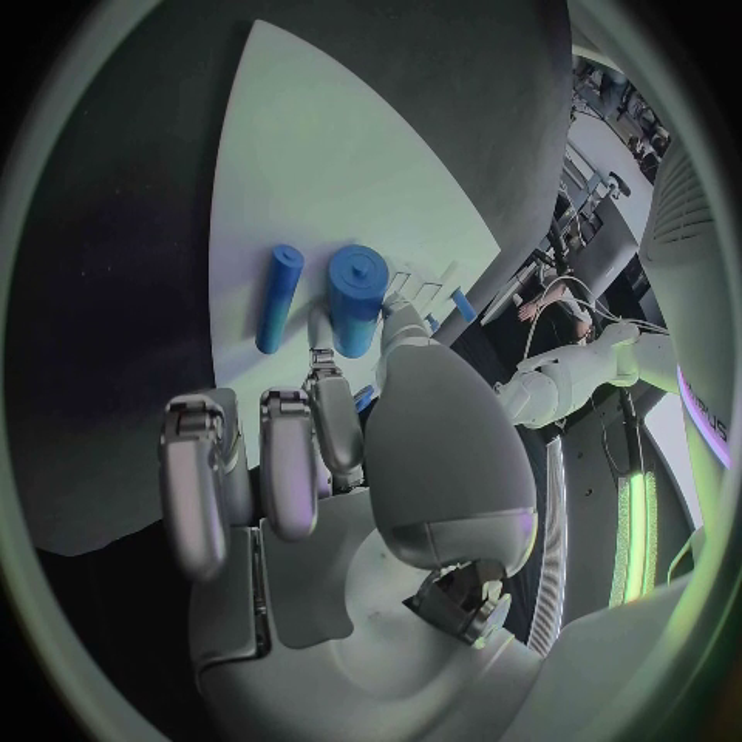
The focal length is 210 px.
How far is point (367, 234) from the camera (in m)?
0.11
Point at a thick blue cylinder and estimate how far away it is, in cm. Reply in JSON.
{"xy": [351, 299], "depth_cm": 10.4}
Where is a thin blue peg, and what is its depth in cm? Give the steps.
Pixel: (279, 299)
Edge pixels: (266, 354), (290, 245)
Apparent span = sqrt((290 - 266)^2 + (354 - 245)^2) = 112 px
Physical span ≈ 4.9 cm
Depth = focal length * physical span / apparent span = 210 * 4.9 / 112 = 9.2 cm
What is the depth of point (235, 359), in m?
0.12
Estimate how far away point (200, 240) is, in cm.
6.0
